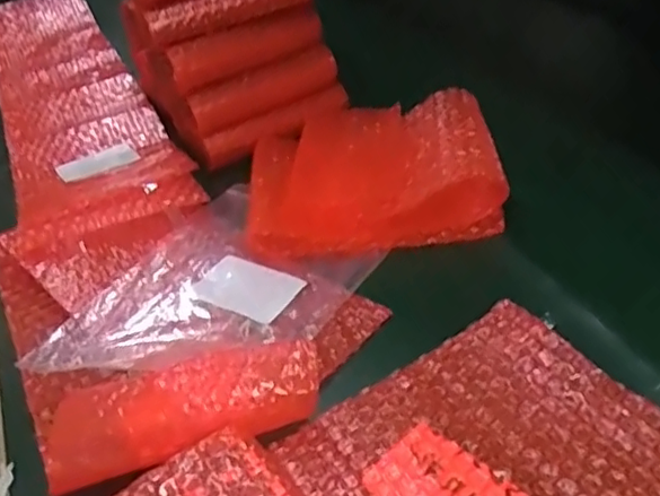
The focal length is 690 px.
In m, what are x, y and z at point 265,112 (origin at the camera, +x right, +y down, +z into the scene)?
(-0.057, -0.120, 0.613)

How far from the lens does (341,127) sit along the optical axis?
59.5 centimetres

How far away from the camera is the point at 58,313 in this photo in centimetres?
47.4

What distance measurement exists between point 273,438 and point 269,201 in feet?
0.63

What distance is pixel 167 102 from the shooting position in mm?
619

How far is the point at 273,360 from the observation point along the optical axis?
0.36 meters

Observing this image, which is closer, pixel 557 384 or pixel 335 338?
pixel 557 384

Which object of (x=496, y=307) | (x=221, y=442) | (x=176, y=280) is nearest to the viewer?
(x=221, y=442)

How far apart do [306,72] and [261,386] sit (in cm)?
34.8

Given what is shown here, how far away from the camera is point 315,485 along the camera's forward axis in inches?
13.88

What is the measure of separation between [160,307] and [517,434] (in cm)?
24.0

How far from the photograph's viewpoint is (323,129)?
0.60 metres

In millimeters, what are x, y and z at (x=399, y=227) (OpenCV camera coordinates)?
(50, -15, 501)

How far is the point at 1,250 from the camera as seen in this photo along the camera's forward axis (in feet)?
1.70

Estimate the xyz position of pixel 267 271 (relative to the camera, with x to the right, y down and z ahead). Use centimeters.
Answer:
(-4.4, 1.7, 48.0)

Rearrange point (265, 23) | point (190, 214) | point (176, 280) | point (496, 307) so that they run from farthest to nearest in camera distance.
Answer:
point (265, 23), point (190, 214), point (176, 280), point (496, 307)

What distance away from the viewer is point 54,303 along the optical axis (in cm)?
48.5

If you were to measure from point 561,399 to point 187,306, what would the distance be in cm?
24.2

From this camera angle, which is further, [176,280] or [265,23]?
[265,23]

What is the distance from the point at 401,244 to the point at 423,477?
19.2cm

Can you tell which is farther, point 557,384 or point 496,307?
point 496,307

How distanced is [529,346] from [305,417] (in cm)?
13.9

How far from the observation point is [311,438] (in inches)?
14.74
